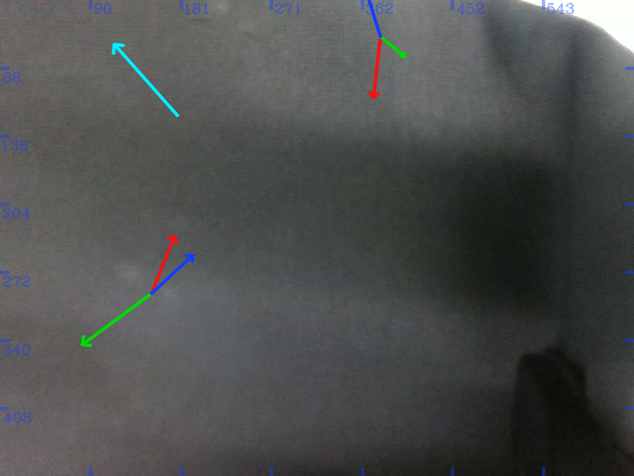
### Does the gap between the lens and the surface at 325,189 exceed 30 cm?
No.

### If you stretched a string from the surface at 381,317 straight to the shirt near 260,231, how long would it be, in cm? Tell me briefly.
Around 3.4 cm, point to point.

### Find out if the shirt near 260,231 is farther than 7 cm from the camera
Yes.

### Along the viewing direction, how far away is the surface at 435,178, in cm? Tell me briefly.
Estimated at 13.1 cm.

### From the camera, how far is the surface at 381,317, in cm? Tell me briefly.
Estimated at 13.6 cm.

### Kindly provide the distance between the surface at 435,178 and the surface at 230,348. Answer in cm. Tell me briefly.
I'd say 6.3 cm.

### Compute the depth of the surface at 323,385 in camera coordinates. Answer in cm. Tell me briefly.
That's 14.1 cm.

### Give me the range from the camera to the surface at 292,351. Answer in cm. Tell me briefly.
The depth is 14.1 cm.

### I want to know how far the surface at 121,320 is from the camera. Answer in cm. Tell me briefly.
It's about 14.8 cm away.

